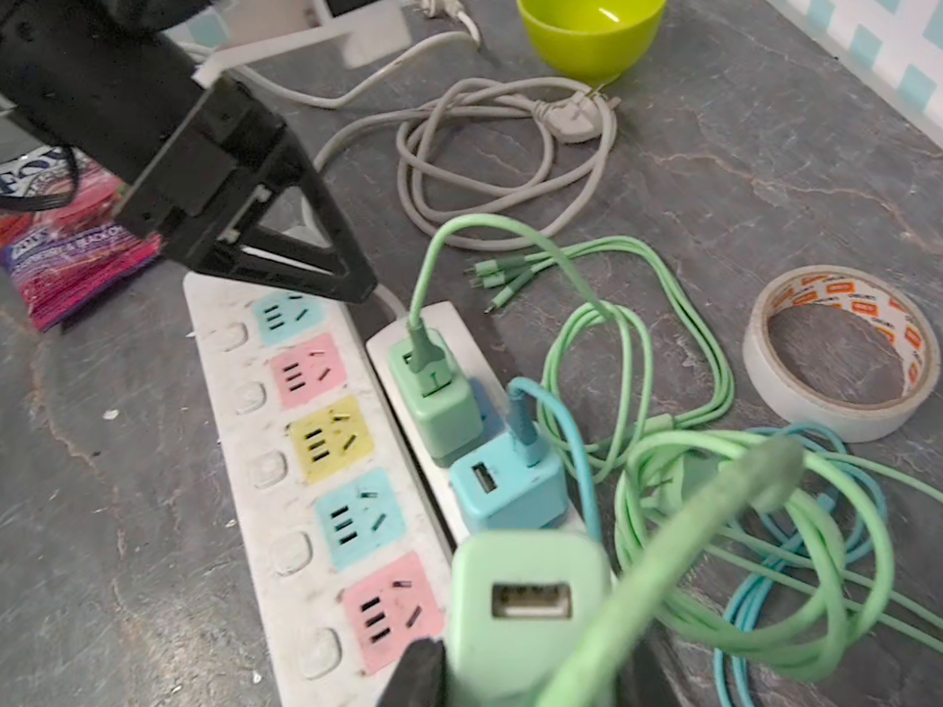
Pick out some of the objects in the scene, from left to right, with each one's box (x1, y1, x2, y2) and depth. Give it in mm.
white power cord: [314, 76, 617, 252]; 433 mm
white power strip: [366, 301, 585, 546]; 331 mm
masking tape roll: [743, 266, 940, 442]; 326 mm

